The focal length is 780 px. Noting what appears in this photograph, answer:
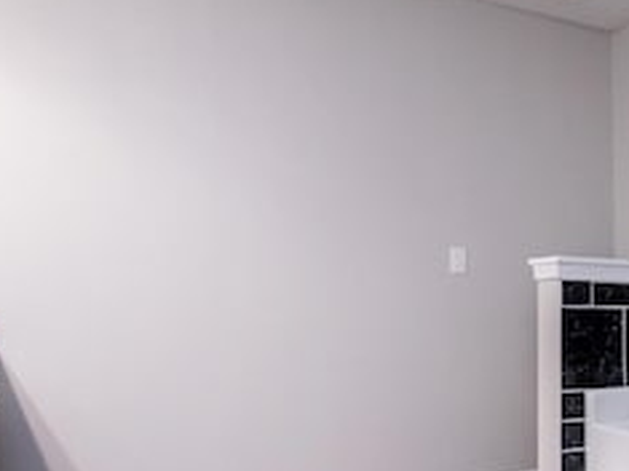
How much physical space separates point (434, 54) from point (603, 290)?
1.41 m

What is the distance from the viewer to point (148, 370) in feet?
9.56

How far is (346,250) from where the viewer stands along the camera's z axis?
3.20 meters

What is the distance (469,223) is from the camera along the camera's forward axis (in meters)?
3.40

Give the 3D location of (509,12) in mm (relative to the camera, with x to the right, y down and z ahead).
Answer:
(916, -1024, 3617)

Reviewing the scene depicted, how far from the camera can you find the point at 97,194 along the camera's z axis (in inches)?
115

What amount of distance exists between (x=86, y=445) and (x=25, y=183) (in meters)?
0.90

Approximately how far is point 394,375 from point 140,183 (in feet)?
4.00

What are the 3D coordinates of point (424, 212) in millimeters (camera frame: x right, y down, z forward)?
(481, -92, 3332)

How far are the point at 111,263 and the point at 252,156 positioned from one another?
2.13 feet

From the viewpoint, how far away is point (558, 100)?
3.66 metres

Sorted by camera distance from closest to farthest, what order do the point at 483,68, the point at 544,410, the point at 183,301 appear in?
1. the point at 544,410
2. the point at 183,301
3. the point at 483,68

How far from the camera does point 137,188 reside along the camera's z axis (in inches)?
117

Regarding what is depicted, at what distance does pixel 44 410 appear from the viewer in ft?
9.17

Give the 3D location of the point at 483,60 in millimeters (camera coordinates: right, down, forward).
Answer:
(772, -781, 3524)

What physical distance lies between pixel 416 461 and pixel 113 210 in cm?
153

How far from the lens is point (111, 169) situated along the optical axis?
2953mm

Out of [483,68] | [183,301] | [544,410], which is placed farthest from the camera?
[483,68]

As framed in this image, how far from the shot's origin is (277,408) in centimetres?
304

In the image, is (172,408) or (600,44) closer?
(172,408)

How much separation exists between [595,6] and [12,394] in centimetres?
287

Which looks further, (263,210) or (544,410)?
(263,210)
